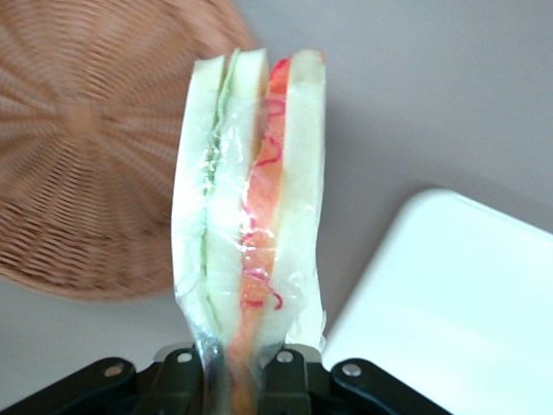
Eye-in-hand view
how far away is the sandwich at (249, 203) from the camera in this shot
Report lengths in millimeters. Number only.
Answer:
125
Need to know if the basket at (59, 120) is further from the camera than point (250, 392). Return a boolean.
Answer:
true
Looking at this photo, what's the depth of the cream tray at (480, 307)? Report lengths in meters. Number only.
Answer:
0.388
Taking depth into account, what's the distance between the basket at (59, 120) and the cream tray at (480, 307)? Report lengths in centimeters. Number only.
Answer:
41.5
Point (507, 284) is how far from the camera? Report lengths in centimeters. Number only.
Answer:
37.8
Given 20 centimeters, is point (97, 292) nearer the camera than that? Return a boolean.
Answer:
false
